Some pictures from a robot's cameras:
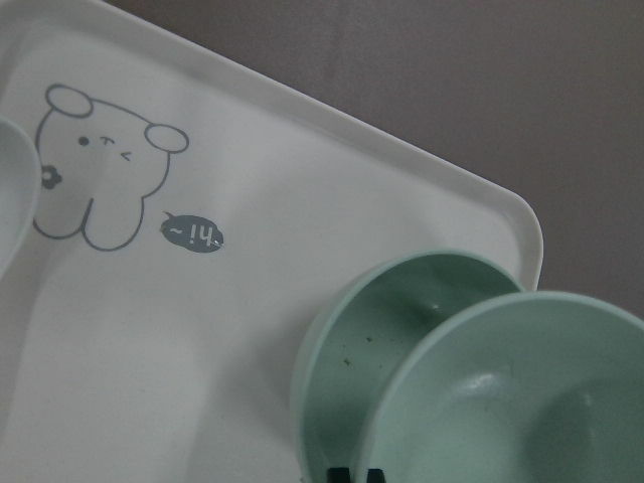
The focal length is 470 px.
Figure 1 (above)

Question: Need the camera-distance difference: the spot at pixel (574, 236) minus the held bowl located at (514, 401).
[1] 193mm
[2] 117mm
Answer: [2] 117mm

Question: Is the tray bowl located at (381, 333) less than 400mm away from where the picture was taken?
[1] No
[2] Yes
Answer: [2] Yes

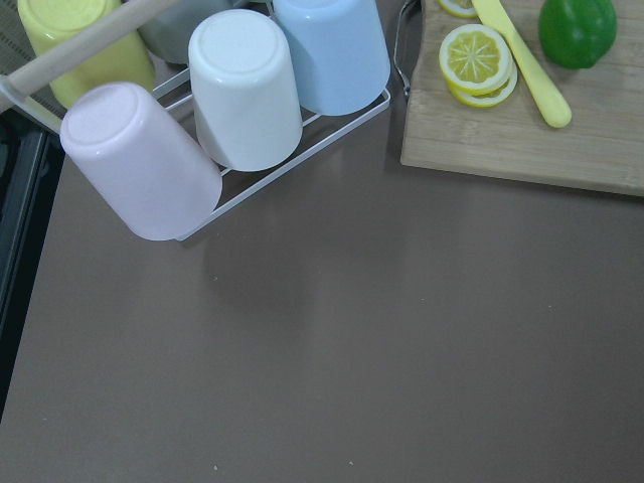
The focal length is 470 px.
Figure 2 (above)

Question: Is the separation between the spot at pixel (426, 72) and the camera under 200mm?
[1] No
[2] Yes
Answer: [1] No

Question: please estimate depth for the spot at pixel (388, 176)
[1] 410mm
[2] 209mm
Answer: [1] 410mm

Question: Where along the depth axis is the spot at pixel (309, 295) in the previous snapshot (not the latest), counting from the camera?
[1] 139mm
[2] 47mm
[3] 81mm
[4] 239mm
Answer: [4] 239mm

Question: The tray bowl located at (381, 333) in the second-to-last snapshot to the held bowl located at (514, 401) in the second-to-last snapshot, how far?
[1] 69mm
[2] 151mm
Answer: [1] 69mm

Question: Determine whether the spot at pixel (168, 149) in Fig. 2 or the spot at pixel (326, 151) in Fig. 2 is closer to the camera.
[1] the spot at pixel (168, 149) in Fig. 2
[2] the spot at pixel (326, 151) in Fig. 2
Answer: [1] the spot at pixel (168, 149) in Fig. 2

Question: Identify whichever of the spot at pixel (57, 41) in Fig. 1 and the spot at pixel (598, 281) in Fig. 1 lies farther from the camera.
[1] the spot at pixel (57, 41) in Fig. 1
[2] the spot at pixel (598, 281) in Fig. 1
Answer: [2] the spot at pixel (598, 281) in Fig. 1

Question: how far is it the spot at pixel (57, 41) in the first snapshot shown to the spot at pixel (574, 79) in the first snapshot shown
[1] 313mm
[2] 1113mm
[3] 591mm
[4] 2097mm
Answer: [1] 313mm

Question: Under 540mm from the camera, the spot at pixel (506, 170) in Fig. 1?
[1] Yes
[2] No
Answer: [1] Yes

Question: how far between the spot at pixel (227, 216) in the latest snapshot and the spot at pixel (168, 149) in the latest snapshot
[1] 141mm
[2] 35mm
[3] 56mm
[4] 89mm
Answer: [1] 141mm

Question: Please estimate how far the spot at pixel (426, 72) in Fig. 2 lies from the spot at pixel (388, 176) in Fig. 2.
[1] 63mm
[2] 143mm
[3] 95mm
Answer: [3] 95mm

